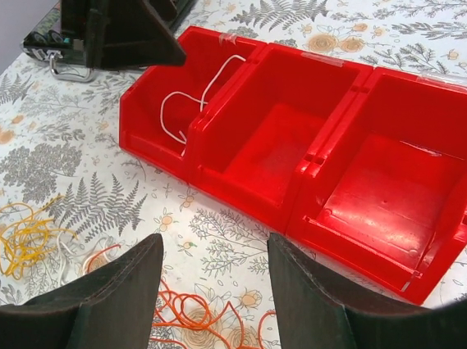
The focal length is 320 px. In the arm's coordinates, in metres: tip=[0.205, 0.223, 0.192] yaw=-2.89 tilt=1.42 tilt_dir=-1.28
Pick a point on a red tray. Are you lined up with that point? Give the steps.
Red tray: at (350, 156)
Spot straight below the gripper: (267, 318)
Error right in the image ≈ 0.101 m
Error up in the image ≈ 0.151 m
Image right, in the arm's axes = (cos(yaw), sin(yaw)) = (cos(-2.89), sin(-2.89)) = (-0.969, -0.249)
Image up, in the arm's axes = (-sin(yaw), cos(yaw)) = (0.249, -0.969)
Move = error right * image right + error up * image up = 0.101 * (-0.969, -0.249) + 0.151 * (0.249, -0.969) = (-0.060, -0.171) m
Goal = tip + move = (0.205, 0.223) + (-0.060, -0.171) = (0.145, 0.052) m
Length of the move = sqrt((-0.060)^2 + (-0.171)^2) = 0.181 m
Lined up (within 0.02 m)? 0.181 >= 0.02, so no
